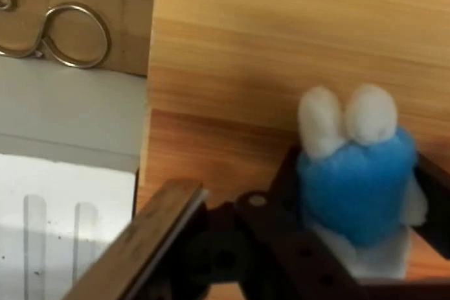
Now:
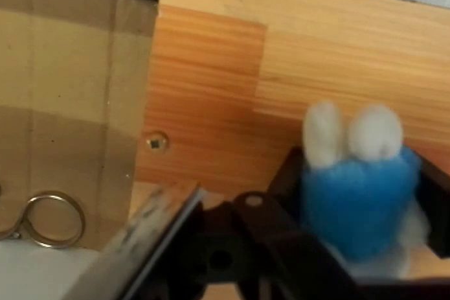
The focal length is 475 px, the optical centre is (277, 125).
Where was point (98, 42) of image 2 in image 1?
out of view
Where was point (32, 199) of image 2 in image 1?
[52, 11]
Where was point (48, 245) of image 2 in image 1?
[73, 64]
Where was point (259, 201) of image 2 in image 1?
on the gripper
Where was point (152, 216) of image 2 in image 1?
on the gripper
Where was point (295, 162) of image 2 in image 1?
on the gripper
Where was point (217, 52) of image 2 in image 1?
out of view
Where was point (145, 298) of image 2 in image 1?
on the gripper
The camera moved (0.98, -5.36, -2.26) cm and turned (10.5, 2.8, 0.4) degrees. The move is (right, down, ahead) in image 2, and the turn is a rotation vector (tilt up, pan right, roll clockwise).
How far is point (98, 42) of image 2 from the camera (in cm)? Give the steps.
Match in image 1: out of view, so can't triangulate
Depth ≈ 23.8 cm
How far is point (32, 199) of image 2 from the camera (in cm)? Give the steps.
Match in image 1: (52, 11)
Lens distortion: small
Corrected for the turn = (52, 11) rotated by (-10.5, -2.8, -0.4) degrees = (29, 100)
Parallax in y = 100 - 199 = -99 px
Pixels from centre = 100 - 125 = -25 px
Depth = (focal length · move down - pixels from centre · move ahead) / parallax = (475 · (-5.36) - (-25) · (-2.26)) / (-99) = (-2546 - 56.5) / (-99) = -2602.5 / (-99) = 26.3 cm
